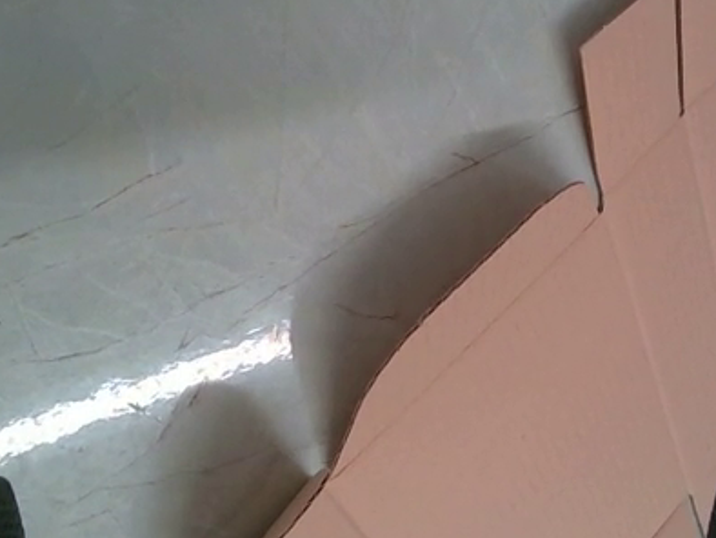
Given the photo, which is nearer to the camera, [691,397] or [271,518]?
[271,518]

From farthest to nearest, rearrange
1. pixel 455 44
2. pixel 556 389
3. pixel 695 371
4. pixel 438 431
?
pixel 695 371 > pixel 556 389 > pixel 438 431 > pixel 455 44

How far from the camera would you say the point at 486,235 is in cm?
17.1

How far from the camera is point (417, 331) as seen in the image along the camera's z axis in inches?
6.49

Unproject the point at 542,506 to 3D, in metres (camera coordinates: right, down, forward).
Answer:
(0.055, 0.071, 0.215)

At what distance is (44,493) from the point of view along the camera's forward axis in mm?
127

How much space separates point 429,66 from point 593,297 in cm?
8.8

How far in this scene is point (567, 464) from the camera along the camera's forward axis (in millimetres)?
215

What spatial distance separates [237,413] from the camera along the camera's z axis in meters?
0.14

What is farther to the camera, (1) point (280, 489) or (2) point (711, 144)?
(2) point (711, 144)

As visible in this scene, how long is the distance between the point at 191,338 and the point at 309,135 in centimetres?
4.5

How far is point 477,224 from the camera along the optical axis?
168 mm

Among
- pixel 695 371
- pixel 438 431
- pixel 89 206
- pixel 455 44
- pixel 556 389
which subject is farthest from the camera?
pixel 695 371

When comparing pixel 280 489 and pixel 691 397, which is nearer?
pixel 280 489

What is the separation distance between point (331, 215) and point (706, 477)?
8.15 inches

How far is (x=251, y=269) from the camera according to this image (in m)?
0.14

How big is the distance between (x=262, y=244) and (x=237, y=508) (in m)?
0.06

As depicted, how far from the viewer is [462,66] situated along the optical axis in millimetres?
152

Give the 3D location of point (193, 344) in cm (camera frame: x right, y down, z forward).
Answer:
(-3.1, 1.4, 13.5)

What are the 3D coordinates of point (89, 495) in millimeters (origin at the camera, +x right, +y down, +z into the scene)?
(-49, 42, 132)

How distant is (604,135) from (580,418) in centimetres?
8.4

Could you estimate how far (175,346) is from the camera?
0.437 feet

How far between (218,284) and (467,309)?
0.212 feet
